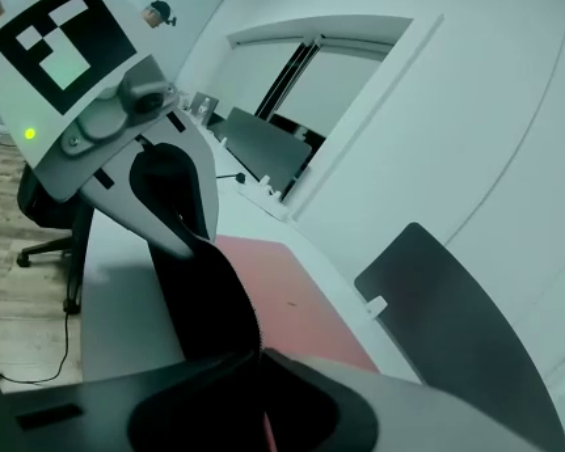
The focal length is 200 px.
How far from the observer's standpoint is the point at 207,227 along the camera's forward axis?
14.9cm

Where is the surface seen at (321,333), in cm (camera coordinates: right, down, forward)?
(7.2, 18.4, 31.5)

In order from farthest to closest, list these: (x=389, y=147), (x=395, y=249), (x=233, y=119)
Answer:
(x=233, y=119) → (x=389, y=147) → (x=395, y=249)

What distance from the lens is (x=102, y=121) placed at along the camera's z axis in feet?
0.25

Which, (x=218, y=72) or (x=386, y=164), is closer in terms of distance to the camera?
(x=386, y=164)

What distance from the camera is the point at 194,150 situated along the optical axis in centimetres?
13.4

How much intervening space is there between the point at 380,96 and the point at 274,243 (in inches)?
26.21

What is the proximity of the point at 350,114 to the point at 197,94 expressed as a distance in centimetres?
173.1

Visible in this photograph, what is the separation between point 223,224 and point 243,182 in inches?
10.16

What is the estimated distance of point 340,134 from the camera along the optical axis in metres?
0.74

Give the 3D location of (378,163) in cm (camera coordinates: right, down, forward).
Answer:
(32.9, -21.9, 65.8)

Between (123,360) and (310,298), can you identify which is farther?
(310,298)

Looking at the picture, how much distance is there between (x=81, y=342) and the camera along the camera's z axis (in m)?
0.10

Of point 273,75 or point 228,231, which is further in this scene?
point 273,75

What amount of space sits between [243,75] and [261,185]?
4.645ft

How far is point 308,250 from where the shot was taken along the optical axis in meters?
0.60

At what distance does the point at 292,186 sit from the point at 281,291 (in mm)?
573

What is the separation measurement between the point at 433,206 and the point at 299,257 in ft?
1.41

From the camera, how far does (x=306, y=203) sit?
0.81 m

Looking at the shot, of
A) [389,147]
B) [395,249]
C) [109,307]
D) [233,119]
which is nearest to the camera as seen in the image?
[109,307]

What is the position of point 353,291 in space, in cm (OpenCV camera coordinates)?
(20.9, 18.6, 54.9)

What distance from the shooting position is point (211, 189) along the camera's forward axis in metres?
0.15

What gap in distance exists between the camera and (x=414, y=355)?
39.1 centimetres
